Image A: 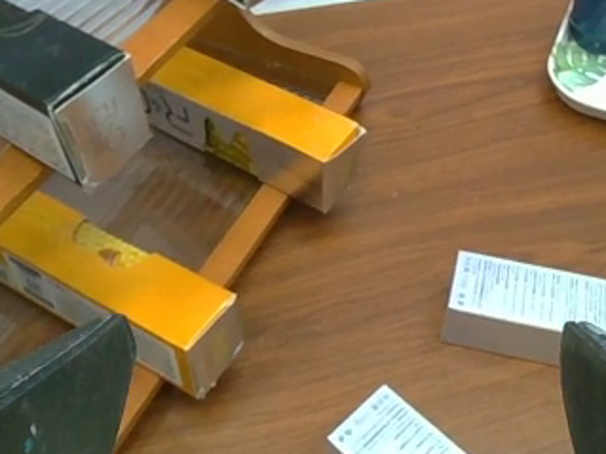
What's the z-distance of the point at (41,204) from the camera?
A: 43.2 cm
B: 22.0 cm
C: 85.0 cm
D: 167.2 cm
A
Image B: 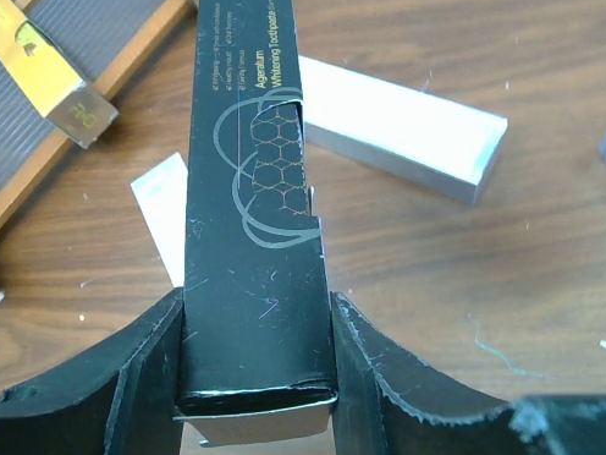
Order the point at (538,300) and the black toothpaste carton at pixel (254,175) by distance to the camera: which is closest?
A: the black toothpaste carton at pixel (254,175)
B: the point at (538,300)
A
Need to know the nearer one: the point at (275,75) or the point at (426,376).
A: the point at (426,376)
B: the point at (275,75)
A
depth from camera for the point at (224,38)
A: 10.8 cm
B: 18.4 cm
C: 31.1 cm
B
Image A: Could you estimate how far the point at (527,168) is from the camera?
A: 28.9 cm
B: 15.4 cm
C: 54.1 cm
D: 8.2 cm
C
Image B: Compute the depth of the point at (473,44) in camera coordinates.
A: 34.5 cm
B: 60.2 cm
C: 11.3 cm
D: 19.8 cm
A
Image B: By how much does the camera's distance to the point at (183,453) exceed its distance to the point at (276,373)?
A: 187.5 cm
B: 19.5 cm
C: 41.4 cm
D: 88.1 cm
B
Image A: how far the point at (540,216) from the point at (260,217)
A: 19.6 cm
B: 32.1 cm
A
